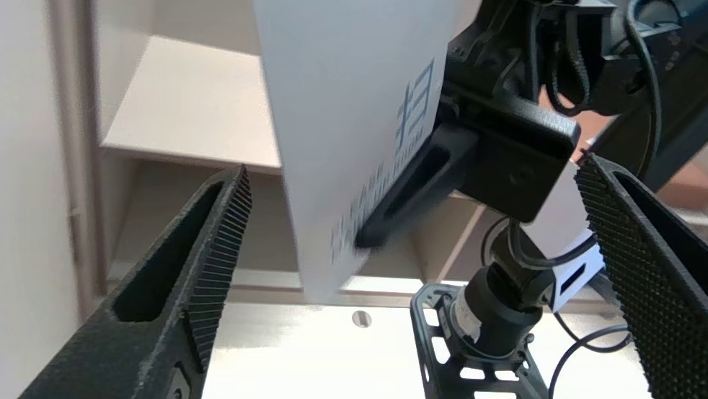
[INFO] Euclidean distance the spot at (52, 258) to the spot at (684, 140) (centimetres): 79.2
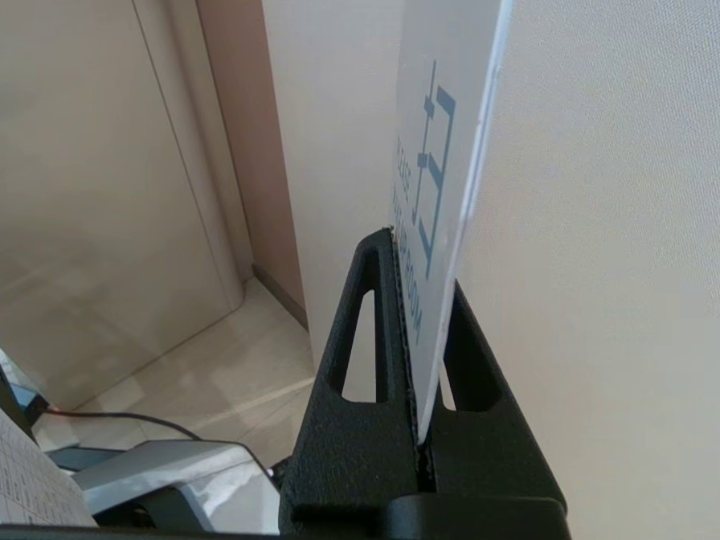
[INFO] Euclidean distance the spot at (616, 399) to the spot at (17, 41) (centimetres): 75.5
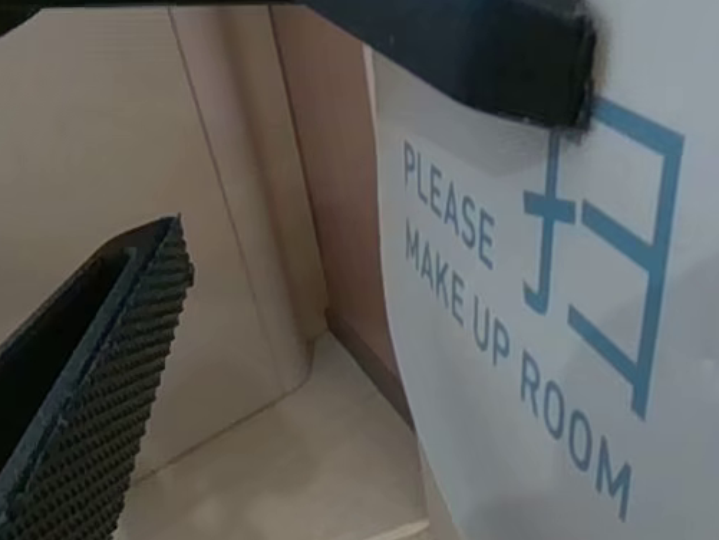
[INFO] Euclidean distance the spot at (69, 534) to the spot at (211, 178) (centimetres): 86.3
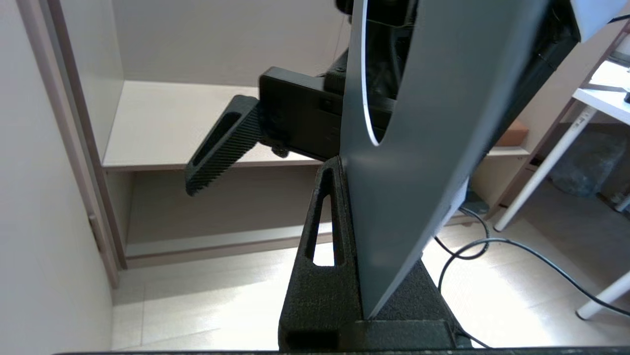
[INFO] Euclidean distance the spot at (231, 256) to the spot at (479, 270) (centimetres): 97.7
